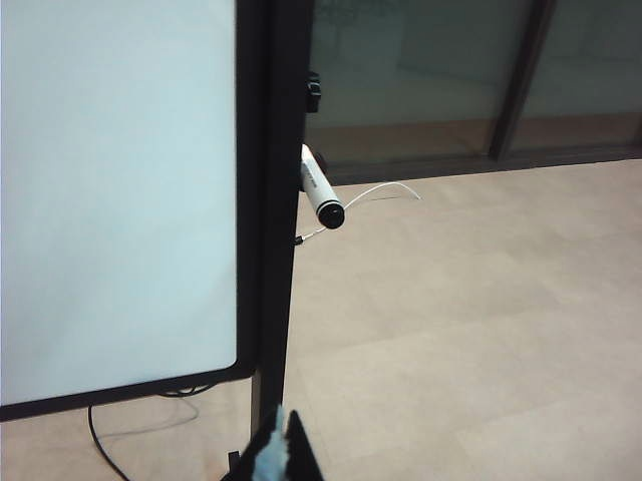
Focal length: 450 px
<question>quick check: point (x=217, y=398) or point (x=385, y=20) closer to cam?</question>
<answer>point (x=217, y=398)</answer>
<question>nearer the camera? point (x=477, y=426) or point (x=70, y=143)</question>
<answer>point (x=70, y=143)</answer>
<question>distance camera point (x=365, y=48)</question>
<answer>1695 millimeters</answer>
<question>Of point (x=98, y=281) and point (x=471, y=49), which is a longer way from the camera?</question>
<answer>point (x=471, y=49)</answer>
